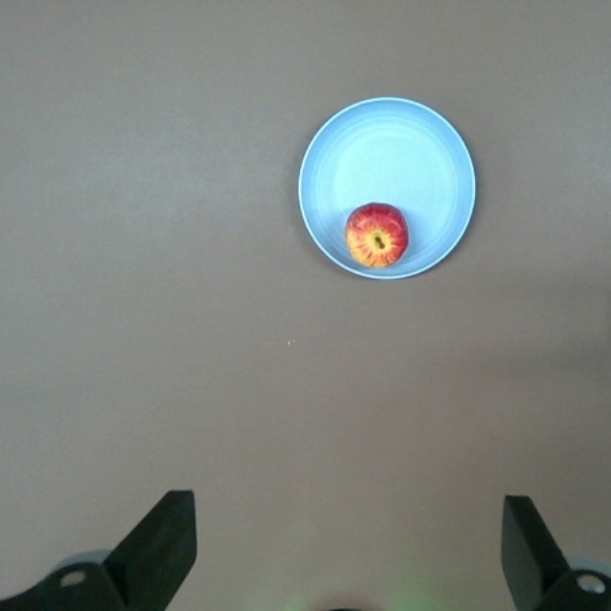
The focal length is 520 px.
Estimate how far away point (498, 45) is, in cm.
57.7
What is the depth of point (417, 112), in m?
0.57
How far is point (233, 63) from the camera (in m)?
0.58
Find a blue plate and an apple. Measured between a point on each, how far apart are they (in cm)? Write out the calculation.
Blue plate: at (388, 148), depth ≈ 59.4 cm
Apple: at (376, 228), depth ≈ 55.5 cm
Difference in the image plane ≈ 9.9 cm
Depth difference = 59.4 - 55.5 = 3.9 cm
Distance = sqrt(difference in the image plane^2 + depth difference^2) = sqrt(9.9^2 + 3.9^2) = 10.6 cm
